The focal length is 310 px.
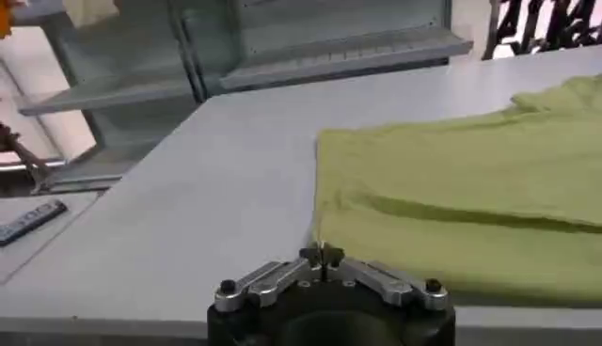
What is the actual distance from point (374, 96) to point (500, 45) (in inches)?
40.58

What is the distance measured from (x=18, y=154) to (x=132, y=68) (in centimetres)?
115.6

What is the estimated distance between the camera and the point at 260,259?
0.918 feet

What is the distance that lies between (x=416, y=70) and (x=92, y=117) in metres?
1.782

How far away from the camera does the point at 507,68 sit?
585 mm

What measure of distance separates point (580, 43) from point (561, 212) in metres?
1.244

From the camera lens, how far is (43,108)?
4.444 feet

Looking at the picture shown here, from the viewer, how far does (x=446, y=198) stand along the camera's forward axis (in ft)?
0.994

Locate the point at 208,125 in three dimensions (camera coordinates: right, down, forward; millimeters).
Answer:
(-182, -100, 604)

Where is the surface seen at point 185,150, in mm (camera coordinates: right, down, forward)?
(-195, -44, 520)

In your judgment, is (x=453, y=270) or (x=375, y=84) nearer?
(x=453, y=270)

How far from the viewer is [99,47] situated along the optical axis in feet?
5.066

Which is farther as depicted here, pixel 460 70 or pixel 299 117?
pixel 460 70

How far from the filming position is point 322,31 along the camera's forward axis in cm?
138.7

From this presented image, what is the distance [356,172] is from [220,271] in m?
0.185

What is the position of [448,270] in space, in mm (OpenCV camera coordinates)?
(107, 69, 227)

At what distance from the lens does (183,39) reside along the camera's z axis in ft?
3.348

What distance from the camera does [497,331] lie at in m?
0.195

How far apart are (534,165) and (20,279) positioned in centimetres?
54.2

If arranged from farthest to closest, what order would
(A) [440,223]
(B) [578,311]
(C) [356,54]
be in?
(C) [356,54], (A) [440,223], (B) [578,311]

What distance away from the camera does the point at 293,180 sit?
1.255 ft

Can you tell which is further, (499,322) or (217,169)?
(217,169)

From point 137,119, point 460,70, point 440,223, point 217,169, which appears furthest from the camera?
point 137,119
